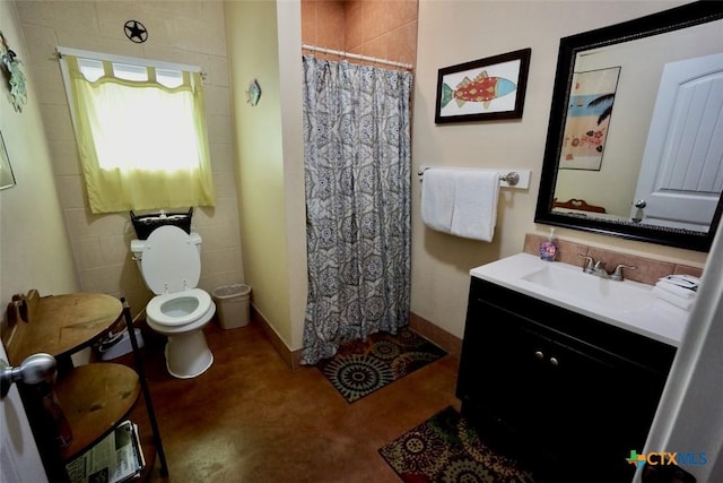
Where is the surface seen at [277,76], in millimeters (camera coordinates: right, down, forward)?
(-450, -881, 1734)

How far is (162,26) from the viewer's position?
2193mm

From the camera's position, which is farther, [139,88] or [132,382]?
[139,88]

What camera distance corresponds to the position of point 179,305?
2229 millimetres

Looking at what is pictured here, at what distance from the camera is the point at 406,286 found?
2.52 m

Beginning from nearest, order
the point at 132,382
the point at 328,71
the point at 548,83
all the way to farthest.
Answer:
the point at 132,382 → the point at 548,83 → the point at 328,71

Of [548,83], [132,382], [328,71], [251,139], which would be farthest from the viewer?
[251,139]

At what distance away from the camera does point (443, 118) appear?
2.04m

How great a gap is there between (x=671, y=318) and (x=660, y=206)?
492 millimetres

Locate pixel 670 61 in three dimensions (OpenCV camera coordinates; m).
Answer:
(1.19, -0.69, 1.25)

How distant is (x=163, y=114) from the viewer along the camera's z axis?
2.25 metres

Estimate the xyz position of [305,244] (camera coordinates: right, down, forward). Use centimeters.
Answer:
(-35, 2, 201)

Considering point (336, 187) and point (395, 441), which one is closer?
point (395, 441)

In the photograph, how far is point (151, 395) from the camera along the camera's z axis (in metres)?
1.89

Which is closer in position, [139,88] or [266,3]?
[266,3]

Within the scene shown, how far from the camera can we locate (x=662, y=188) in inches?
51.8

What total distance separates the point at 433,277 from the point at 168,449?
1.79 metres

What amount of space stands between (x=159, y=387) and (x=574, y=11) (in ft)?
9.55

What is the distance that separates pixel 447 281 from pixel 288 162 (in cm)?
130

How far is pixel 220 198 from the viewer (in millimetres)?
2611

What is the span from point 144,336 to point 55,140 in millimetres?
1414

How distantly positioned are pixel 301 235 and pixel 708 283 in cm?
178

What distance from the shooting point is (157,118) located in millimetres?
2234
